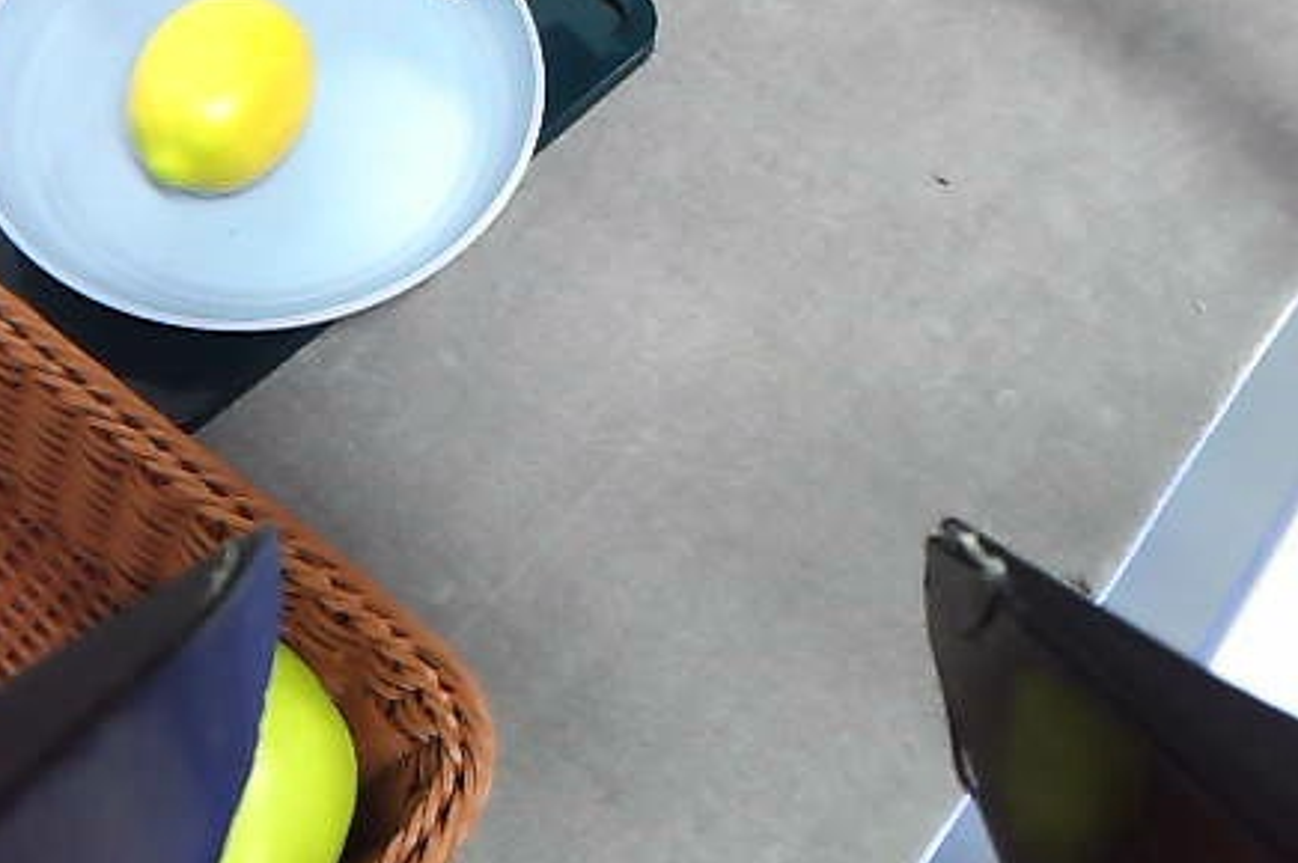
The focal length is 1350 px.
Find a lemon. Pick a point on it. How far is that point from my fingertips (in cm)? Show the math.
Where the fingertips would meet: at (619, 621), depth ≈ 12.3 cm
Lemon: at (218, 99), depth ≈ 45.4 cm
Forward = object depth - fingertip depth = 45.4 - 12.3 = 33.1 cm
Right of the fingertips ≈ -13.2 cm
Down from the fingertips ≈ -9.6 cm
Distance = √(forward² + right² + down²) = √(33.1² + (-13.2)² + (-9.6)²) = 36.9 cm
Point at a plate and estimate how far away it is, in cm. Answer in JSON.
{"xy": [403, 168], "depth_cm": 49.9}
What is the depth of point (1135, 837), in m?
0.076
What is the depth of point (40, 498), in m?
0.409
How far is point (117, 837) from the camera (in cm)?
8.0
